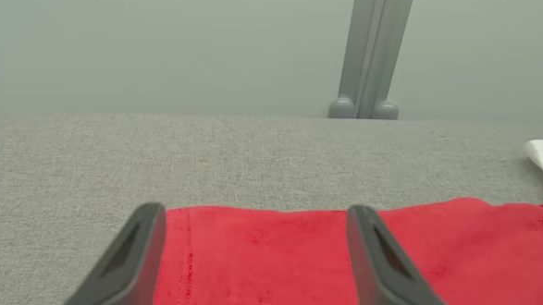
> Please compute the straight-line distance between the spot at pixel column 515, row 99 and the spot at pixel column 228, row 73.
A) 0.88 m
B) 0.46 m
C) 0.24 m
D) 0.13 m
B
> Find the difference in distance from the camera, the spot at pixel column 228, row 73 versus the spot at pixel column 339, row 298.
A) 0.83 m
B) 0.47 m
B
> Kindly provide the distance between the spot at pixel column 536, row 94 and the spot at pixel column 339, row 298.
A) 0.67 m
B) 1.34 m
A
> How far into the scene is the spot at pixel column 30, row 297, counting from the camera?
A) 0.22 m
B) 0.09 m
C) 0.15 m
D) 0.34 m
A
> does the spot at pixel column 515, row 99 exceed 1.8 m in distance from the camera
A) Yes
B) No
B
